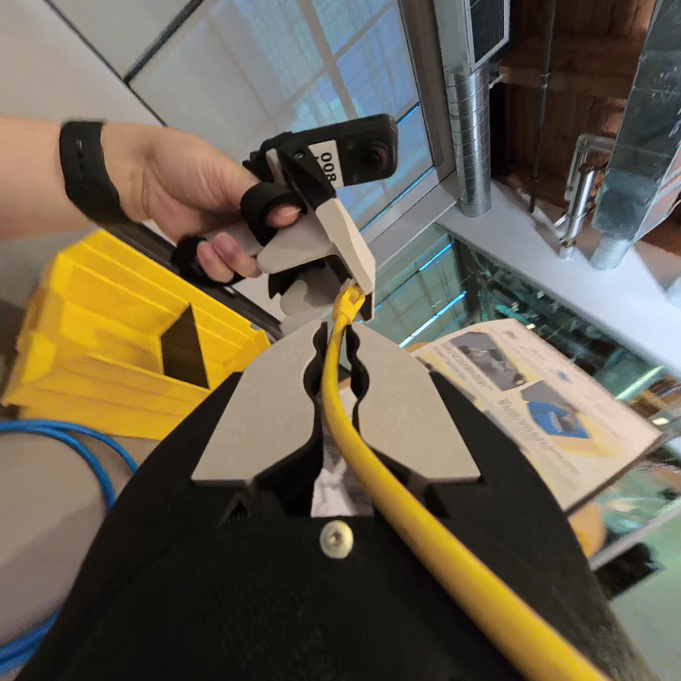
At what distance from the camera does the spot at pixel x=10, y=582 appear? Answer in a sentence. From where the picture was taken, the spot at pixel x=10, y=582 is about 179 millimeters away.
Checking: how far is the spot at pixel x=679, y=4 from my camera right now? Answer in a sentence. In this image, the depth of the spot at pixel x=679, y=4 is roughly 1140 millimeters.
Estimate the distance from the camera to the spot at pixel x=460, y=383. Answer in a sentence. Looking through the camera, the spot at pixel x=460, y=383 is about 458 millimeters away.
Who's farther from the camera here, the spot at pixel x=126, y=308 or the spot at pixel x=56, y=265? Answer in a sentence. Of the spot at pixel x=126, y=308 and the spot at pixel x=56, y=265, the one farther from the camera is the spot at pixel x=126, y=308.
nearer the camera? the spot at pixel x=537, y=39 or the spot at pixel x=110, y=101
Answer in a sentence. Looking at the spot at pixel x=537, y=39 and the spot at pixel x=110, y=101, the camera sits closer to the spot at pixel x=110, y=101.
